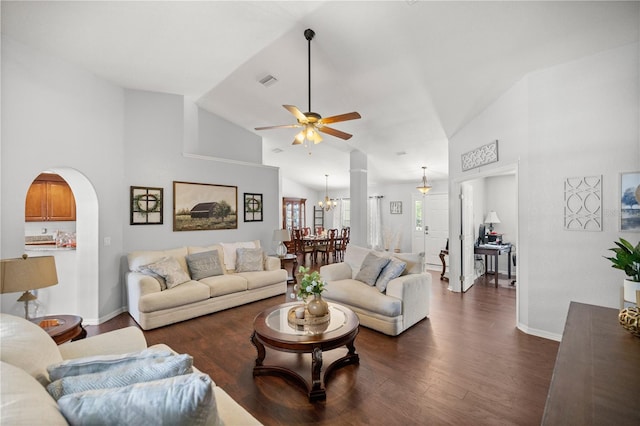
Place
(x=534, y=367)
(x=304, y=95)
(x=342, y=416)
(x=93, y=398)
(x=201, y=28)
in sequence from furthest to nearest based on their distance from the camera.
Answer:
(x=304, y=95), (x=201, y=28), (x=534, y=367), (x=342, y=416), (x=93, y=398)

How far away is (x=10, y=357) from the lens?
1189 millimetres

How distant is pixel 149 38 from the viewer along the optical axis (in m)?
3.08

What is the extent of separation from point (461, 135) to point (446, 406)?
13.2 feet

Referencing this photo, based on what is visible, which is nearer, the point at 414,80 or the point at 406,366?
the point at 406,366

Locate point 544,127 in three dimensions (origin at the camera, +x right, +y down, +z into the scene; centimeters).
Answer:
(243, -93, 315)

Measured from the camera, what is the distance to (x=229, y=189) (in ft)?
17.9

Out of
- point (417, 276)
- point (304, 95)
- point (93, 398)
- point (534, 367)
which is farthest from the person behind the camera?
point (304, 95)

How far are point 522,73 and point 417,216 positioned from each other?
582cm

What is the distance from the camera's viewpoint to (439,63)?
10.8ft

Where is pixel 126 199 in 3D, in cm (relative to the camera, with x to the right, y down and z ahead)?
(-285, -20, 427)

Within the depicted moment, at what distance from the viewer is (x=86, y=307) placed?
3781 mm

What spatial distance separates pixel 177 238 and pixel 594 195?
5.48 m

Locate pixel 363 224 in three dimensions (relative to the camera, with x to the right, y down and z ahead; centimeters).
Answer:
(105, 28, 703)

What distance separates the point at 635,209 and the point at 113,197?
19.5 feet

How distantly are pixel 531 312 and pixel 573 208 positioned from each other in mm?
1241

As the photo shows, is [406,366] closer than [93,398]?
No

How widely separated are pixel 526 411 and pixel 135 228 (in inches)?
196

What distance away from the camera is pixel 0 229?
2.63 meters

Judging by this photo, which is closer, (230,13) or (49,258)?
(49,258)

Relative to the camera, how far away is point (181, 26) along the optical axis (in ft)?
9.81

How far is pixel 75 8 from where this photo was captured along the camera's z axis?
8.21 feet

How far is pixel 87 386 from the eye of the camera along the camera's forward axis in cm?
107
